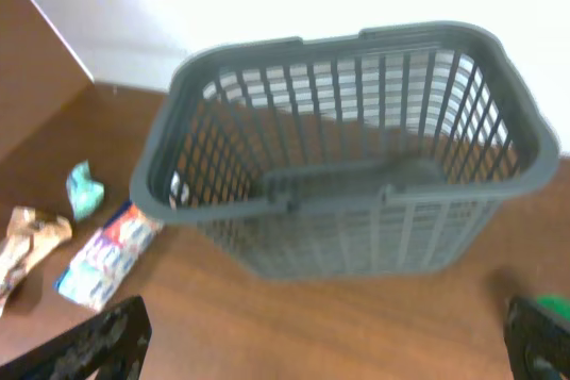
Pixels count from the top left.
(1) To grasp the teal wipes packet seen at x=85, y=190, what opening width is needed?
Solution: 0.071 meters.
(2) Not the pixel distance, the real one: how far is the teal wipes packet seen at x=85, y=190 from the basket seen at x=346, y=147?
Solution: 0.524 meters.
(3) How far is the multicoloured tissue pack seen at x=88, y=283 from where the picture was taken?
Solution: 0.548 meters.
